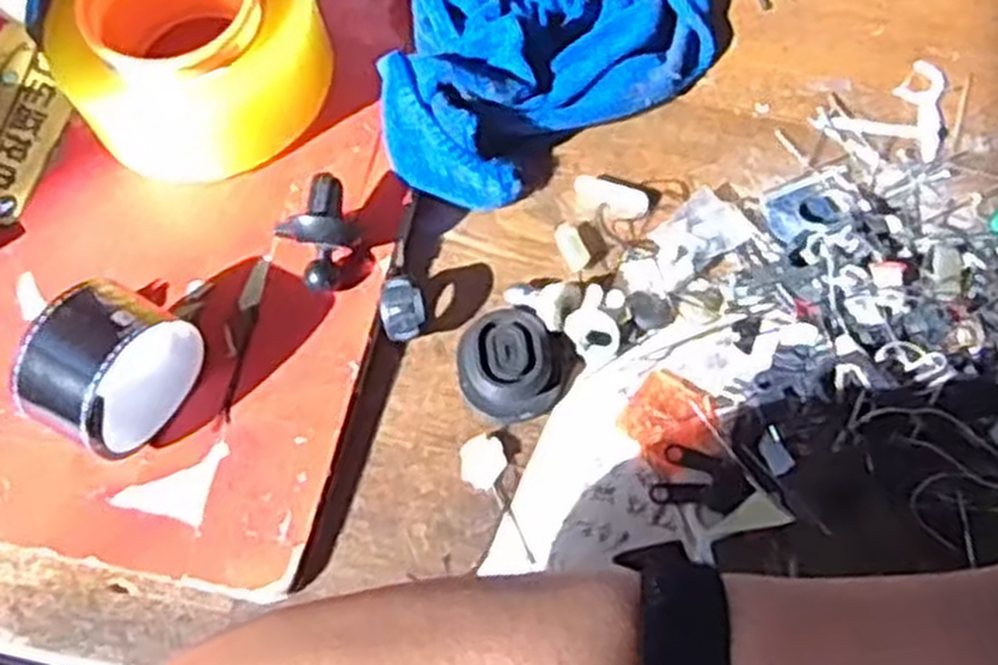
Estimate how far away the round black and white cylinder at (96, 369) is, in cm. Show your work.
Endpoints: (29, 323), (180, 410)
Physical span ≈ 7.0 cm
Apparent span = √((180 - 29)² + (410 - 323)²) = 174 px
Focal length ≈ 990 px
Distance from the camera = focal length × physical span / apparent span = 990 × 7.0 / 174 = 39.8 cm
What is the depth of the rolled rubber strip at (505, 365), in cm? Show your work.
Endpoints: (509, 306), (509, 425)
Physical span ≈ 5.1 cm
Apparent span = 425 - 306 = 119 px
Distance from the camera = focal length × physical span / apparent span = 990 × 5.1 / 119 = 42.4 cm
